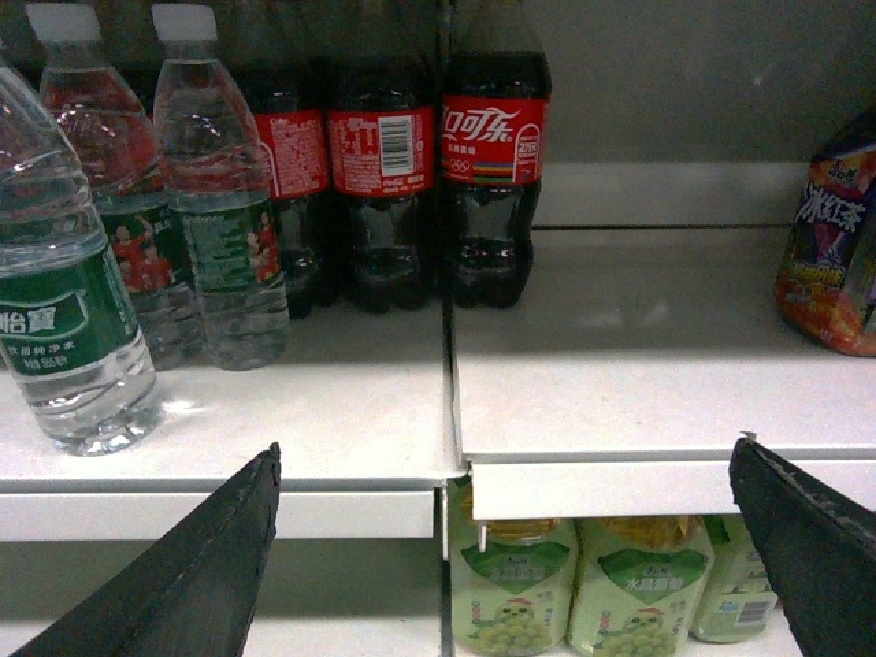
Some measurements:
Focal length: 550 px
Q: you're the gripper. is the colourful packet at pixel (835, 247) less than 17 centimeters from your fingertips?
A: no
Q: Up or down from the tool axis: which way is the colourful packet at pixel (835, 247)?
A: down
